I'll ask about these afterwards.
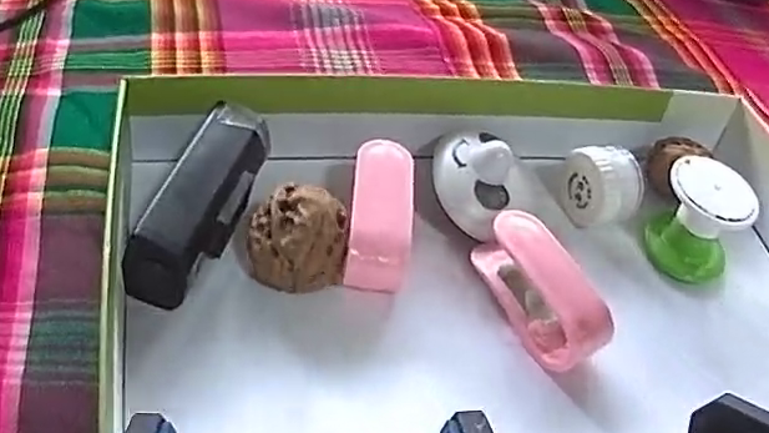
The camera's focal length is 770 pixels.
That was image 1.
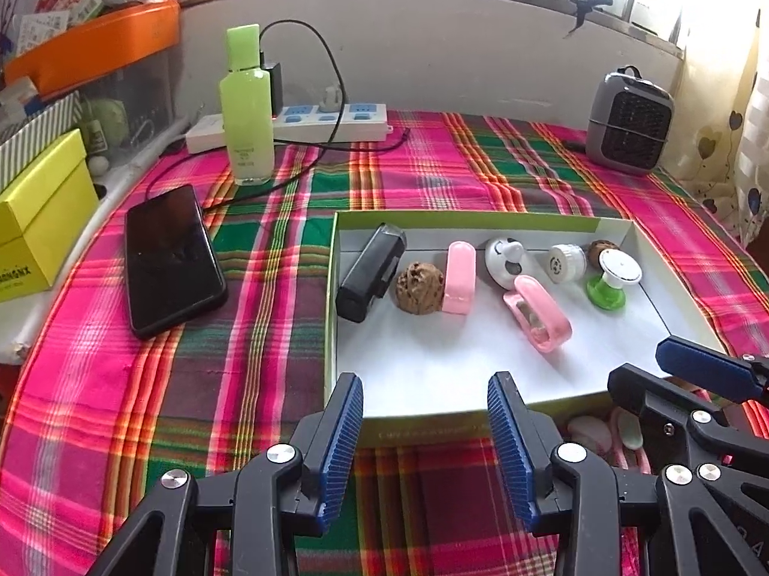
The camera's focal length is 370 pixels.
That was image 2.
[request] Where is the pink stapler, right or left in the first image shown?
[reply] right
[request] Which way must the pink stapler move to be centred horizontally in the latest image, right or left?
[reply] left
